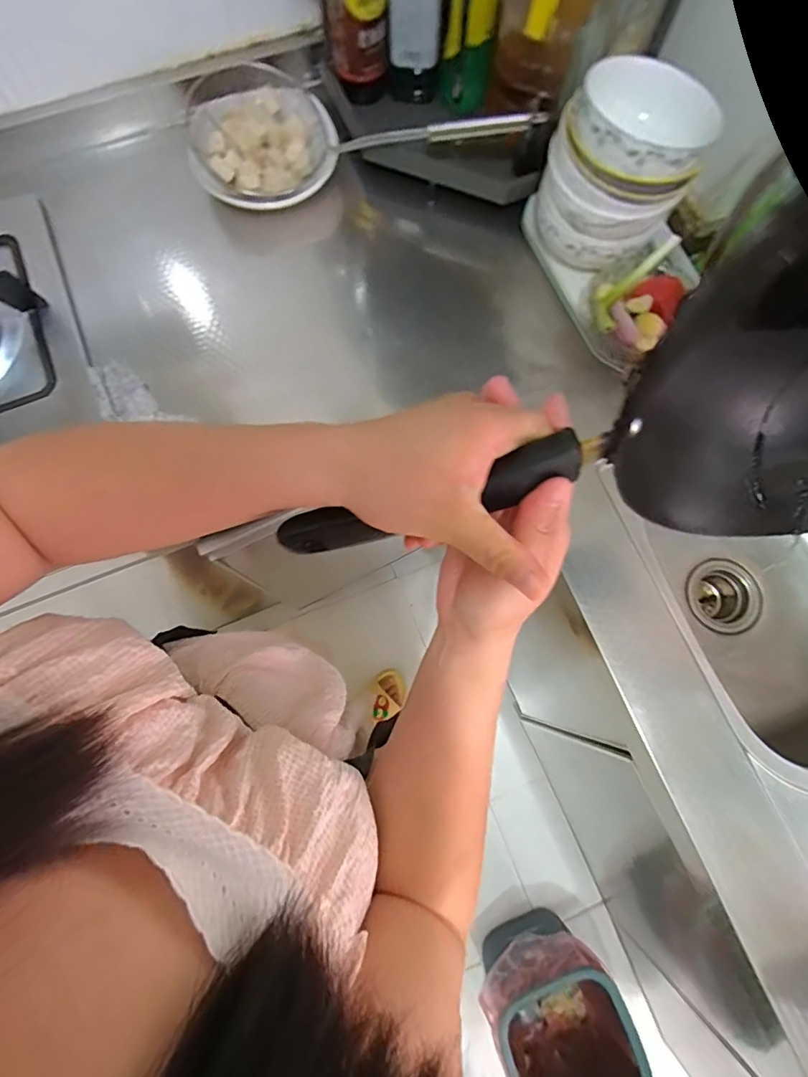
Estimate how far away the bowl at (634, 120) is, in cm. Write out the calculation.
Endpoints: (565, 115), (722, 115)
Real size: about 16.0 cm
Apparent size = 722 - 565 = 157 px
Focal length: about 510 px
Depth = focal length * real size / apparent size = 510 * 16.0 / 157 = 52.0 cm
